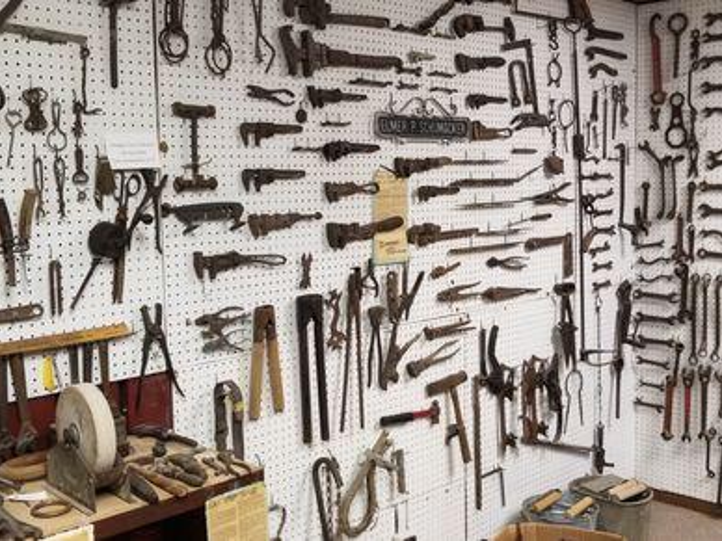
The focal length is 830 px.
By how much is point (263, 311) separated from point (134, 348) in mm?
484

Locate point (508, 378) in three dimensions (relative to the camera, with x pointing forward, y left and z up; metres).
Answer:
(4.07, -0.72, -0.53)

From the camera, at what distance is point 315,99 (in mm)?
3105

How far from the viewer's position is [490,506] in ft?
13.3

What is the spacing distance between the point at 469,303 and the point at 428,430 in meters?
0.61

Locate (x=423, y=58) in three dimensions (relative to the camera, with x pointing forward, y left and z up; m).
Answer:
(3.54, -0.27, 0.90)

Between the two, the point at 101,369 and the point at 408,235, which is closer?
the point at 101,369

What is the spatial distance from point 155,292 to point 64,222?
37 centimetres

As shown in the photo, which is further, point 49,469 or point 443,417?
point 443,417

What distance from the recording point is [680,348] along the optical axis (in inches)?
182

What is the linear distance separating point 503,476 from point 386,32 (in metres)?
2.19

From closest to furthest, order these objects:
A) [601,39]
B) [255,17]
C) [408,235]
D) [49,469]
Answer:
[49,469], [255,17], [408,235], [601,39]

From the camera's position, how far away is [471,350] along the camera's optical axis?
388 centimetres

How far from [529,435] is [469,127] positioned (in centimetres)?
158

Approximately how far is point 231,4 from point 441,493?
2.27 m

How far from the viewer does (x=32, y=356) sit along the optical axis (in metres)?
2.46

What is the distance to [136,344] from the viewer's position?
2699 millimetres

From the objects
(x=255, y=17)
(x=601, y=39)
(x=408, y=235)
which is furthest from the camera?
(x=601, y=39)

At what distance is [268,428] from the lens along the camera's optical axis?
10.0ft

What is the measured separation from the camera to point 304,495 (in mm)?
3202

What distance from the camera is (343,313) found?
3.29 m

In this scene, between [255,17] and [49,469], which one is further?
[255,17]

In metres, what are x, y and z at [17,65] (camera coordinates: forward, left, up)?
(2.39, 0.98, 0.58)
